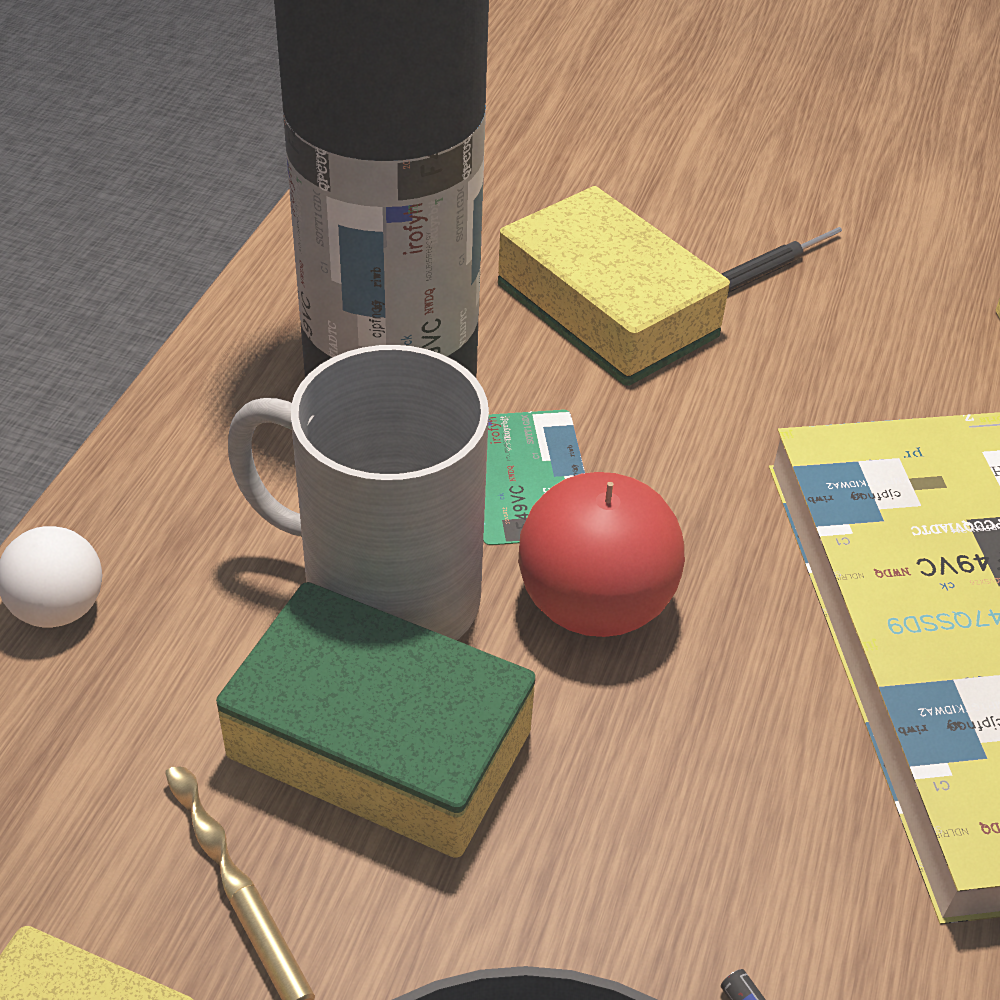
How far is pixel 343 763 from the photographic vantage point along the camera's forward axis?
53.9 centimetres

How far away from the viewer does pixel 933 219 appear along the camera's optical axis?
0.852 m

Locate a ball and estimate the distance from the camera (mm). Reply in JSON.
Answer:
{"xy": [49, 576], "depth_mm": 593}

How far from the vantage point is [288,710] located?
1.804ft

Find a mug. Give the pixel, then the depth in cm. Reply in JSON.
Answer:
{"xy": [375, 518], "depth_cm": 55.1}

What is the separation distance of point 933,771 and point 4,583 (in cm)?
38.0

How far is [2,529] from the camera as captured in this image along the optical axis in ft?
5.226

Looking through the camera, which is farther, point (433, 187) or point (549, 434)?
point (549, 434)

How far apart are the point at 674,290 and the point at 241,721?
324 mm

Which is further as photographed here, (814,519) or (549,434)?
(549,434)

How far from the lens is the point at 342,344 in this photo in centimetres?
67.8

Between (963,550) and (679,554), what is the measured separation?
13.4cm

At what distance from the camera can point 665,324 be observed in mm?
728

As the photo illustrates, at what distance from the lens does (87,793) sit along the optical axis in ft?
1.859

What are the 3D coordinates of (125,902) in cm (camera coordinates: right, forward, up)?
(-13.8, 53.5, -14.9)

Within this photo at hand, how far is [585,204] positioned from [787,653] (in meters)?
0.287

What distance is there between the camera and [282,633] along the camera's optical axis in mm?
575

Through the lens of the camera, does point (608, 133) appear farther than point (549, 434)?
Yes

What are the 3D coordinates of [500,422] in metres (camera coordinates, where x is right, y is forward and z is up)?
(0.000, 0.719, 0.038)
